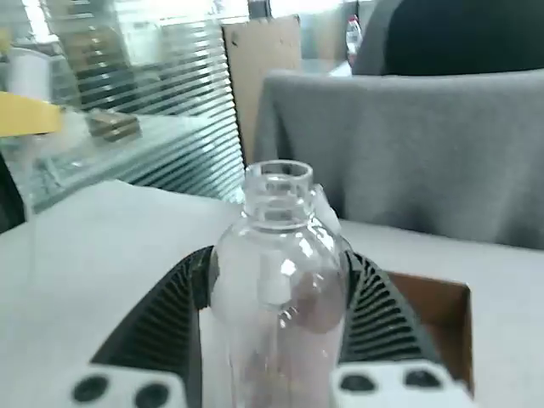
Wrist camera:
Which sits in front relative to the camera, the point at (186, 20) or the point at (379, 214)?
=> The point at (379, 214) is nearer.
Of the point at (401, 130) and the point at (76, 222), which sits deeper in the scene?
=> The point at (76, 222), by depth.
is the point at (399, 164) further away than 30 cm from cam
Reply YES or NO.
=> YES
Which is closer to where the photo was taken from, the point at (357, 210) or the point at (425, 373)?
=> Should be the point at (425, 373).
